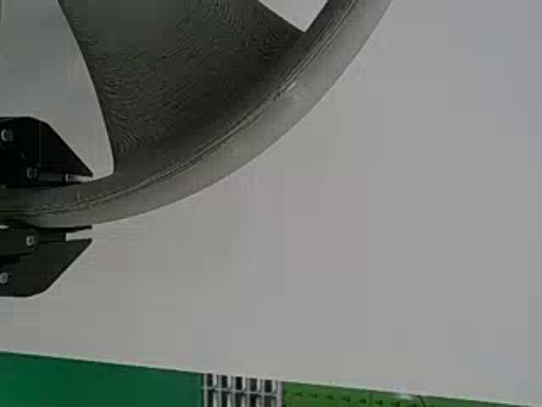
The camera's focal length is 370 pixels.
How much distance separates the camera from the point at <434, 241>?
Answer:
About 10.6 in
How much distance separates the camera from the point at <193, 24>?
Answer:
About 5.1 in
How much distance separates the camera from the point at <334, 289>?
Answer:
About 10.9 in
